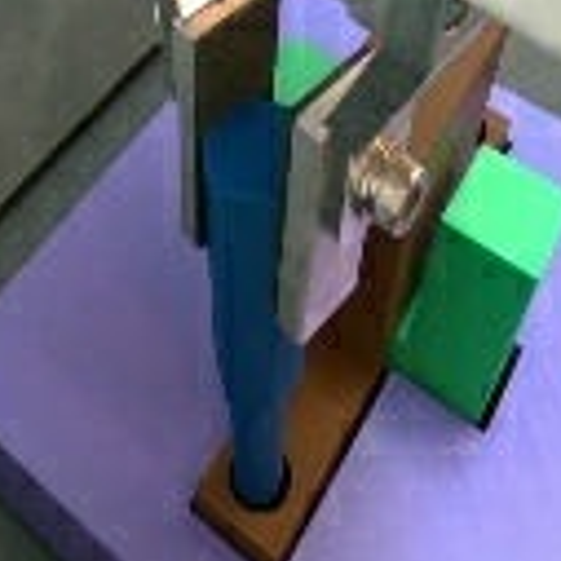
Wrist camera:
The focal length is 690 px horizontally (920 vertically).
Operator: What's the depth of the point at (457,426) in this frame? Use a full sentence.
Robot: The z-distance from the camera to the point at (457,426) is 236 mm.
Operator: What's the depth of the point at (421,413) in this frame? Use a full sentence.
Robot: The z-distance from the camera to the point at (421,413) is 238 mm.
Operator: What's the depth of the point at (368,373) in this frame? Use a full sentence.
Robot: The z-distance from the camera to the point at (368,373) is 234 mm.
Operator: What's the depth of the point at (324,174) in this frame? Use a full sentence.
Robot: The z-distance from the camera to the point at (324,174) is 115 mm.
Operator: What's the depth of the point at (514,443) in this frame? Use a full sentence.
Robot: The z-distance from the camera to the point at (514,443) is 234 mm.
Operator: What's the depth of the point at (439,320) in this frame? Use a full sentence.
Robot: The z-distance from the camera to the point at (439,320) is 224 mm.
